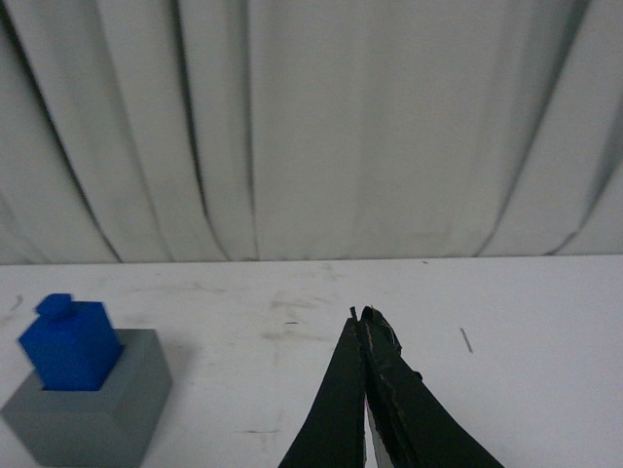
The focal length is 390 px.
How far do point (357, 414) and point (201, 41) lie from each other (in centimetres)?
40.7

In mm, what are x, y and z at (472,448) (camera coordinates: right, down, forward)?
(25, 33, 60)

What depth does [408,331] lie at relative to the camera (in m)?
0.46

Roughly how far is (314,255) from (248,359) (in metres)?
0.19

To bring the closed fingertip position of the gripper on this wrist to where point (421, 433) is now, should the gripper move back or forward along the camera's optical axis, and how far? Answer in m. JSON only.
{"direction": "back", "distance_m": 0.037}

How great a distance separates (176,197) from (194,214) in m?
0.03

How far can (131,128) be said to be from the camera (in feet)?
1.43

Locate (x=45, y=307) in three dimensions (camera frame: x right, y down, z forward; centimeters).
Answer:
(-18.8, 4.9, 27.1)

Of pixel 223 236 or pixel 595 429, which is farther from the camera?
pixel 223 236

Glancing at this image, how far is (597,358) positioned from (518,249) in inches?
7.23

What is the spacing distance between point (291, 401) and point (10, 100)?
1.450 feet

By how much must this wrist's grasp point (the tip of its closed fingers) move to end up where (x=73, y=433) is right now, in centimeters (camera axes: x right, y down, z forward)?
(-19.4, 12.9, 19.9)

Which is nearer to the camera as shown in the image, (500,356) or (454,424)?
(454,424)

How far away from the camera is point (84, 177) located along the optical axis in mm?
475

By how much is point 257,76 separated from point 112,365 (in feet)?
1.00

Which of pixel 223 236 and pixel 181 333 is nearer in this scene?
pixel 181 333

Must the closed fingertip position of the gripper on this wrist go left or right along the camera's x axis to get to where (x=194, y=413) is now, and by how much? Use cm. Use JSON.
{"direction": "left", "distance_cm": 12.0}

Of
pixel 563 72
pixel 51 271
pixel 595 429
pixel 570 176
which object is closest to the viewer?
pixel 595 429

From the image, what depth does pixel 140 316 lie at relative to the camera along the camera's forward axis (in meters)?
0.48

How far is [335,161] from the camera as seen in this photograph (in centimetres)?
46.9

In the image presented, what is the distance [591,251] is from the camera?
56.5cm

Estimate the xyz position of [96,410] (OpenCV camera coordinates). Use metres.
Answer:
(-0.161, 0.128, 0.287)

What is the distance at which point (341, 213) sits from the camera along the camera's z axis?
51.7 cm

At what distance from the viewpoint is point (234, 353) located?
430 mm

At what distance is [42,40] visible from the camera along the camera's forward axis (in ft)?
1.27

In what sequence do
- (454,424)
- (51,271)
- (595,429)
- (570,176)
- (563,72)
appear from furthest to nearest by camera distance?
(51,271)
(570,176)
(563,72)
(595,429)
(454,424)

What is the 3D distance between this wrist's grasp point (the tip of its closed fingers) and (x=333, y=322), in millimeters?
379
